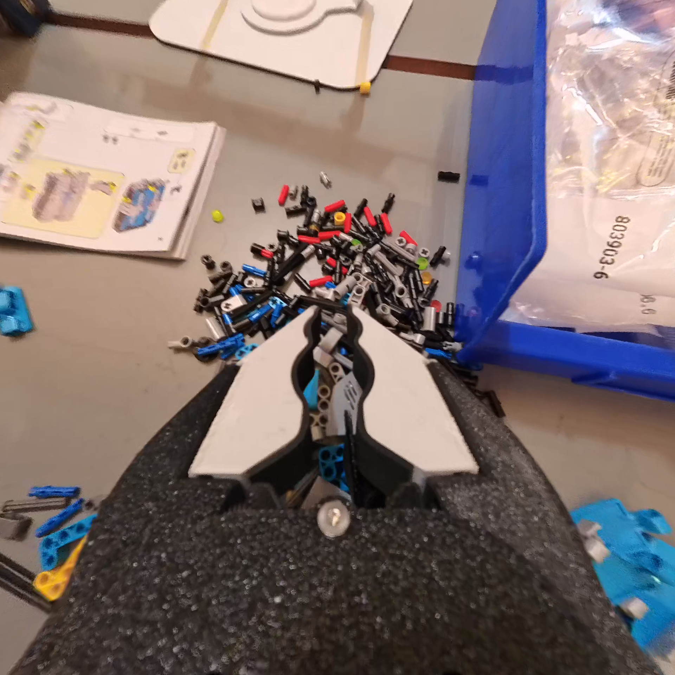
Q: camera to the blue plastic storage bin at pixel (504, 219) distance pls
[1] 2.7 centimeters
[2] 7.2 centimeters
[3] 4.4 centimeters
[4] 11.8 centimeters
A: 4
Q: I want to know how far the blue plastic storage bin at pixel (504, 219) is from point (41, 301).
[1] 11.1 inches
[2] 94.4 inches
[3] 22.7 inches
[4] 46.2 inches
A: 1
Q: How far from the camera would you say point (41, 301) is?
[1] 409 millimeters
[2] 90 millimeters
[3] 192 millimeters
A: 3
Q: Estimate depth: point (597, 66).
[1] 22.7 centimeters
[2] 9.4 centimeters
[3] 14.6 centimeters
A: 3
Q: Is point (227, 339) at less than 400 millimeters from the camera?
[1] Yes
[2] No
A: 1
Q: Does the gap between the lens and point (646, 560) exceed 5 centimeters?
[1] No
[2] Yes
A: 2
